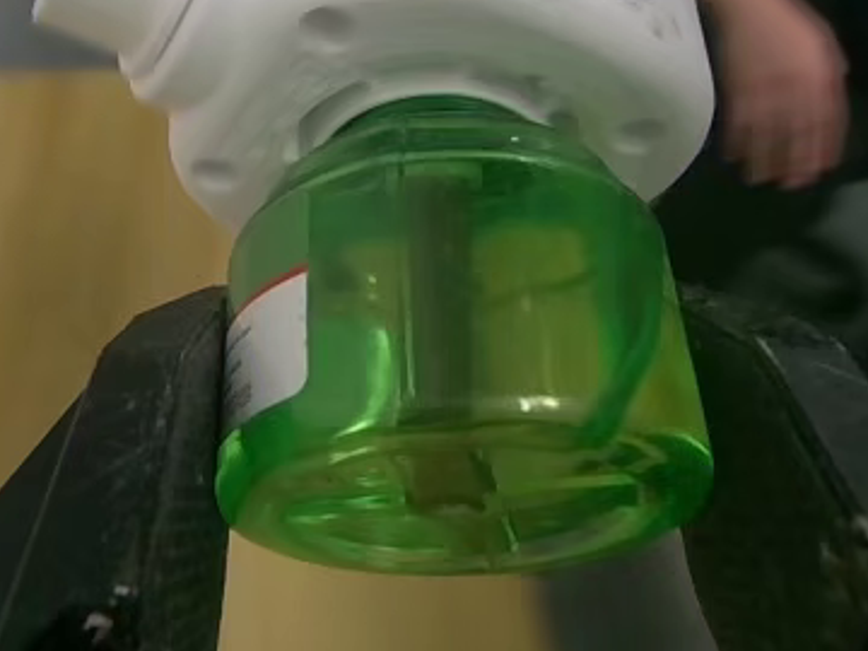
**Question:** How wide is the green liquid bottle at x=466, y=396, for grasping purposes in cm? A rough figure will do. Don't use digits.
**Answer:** Four centimetres.

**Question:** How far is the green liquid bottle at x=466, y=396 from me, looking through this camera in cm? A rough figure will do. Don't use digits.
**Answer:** Six centimetres.

